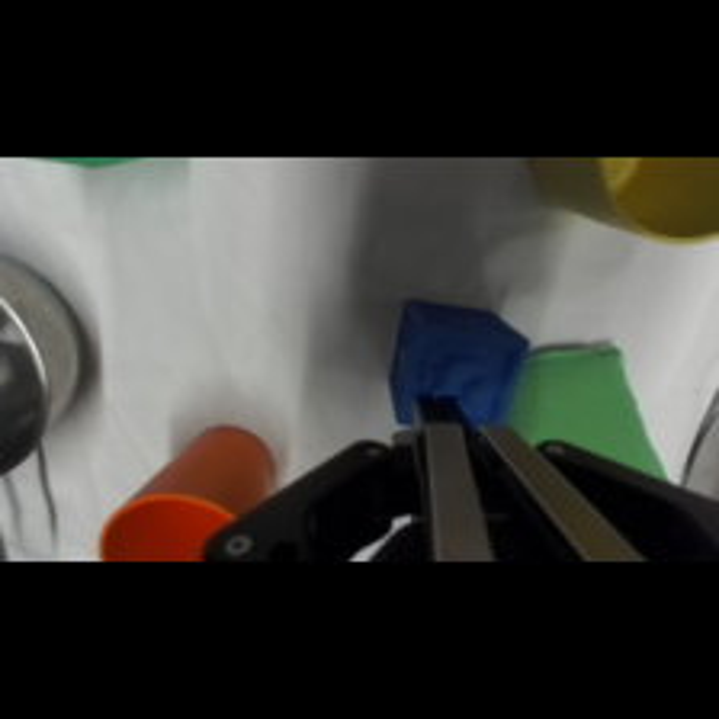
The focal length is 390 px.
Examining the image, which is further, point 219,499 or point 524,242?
point 524,242

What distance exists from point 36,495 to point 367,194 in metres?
0.308

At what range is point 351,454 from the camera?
11.0cm

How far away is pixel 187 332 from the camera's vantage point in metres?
0.238

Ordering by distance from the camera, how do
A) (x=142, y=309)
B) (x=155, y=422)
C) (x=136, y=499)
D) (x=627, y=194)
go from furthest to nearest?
(x=155, y=422) > (x=142, y=309) > (x=627, y=194) > (x=136, y=499)

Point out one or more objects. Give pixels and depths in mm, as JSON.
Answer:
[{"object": "worktop", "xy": [290, 306], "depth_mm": 234}, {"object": "blue cube", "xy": [457, 361], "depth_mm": 194}]

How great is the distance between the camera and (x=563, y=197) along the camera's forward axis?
18.4 cm

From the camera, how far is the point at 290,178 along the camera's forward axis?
210 mm

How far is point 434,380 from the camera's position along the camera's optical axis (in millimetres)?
197

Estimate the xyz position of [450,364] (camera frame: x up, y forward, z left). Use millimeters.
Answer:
(0, 195, -45)

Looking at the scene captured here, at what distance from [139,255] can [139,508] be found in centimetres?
14.3

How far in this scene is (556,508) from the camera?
81 millimetres

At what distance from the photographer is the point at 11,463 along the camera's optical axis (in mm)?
212

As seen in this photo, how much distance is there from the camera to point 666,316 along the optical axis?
0.238m

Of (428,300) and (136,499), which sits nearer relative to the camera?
(136,499)

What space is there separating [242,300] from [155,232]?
0.194 feet

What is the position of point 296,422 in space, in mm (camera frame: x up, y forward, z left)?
(-39, 260, 43)

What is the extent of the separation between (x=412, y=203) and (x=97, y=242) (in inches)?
7.04
